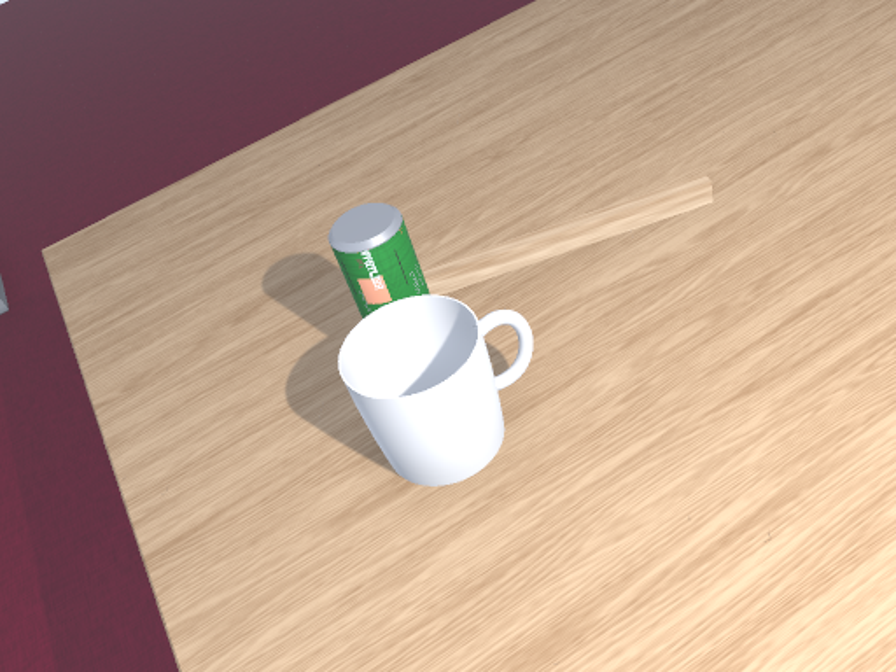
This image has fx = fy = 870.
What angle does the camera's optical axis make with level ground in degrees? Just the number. 41
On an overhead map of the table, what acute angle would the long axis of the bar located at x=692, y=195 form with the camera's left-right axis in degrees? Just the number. 12
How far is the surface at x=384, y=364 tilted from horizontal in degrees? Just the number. 88
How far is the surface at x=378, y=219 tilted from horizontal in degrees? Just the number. 0
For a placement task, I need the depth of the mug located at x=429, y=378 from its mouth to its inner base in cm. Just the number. 8.5
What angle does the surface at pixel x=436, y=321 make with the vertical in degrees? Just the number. 1
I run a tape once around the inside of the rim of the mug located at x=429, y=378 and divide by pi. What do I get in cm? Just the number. 9.1
